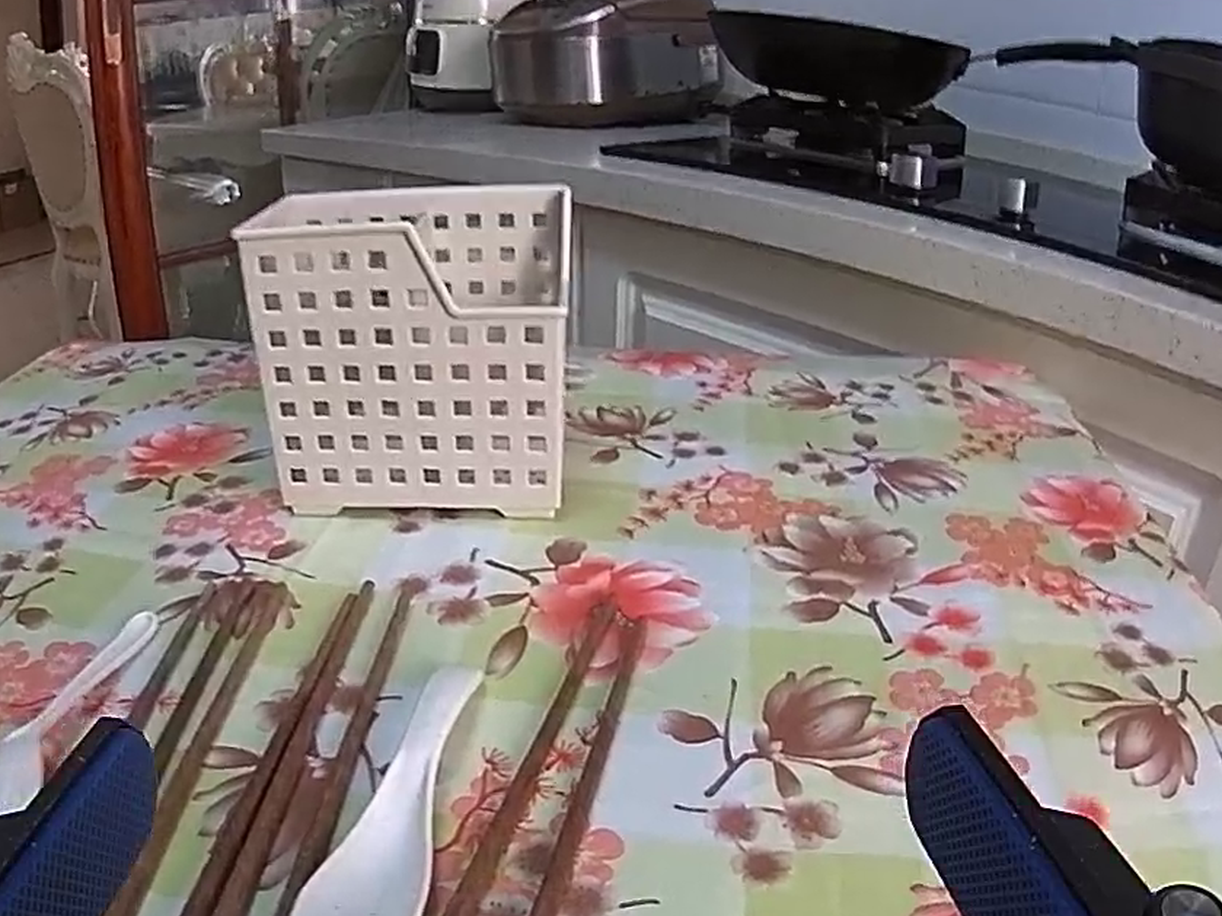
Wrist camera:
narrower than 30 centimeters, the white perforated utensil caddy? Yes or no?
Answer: Yes.
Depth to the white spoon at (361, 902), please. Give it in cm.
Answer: Roughly 23.6 centimeters.
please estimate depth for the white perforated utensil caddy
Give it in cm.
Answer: Roughly 39.6 centimeters.
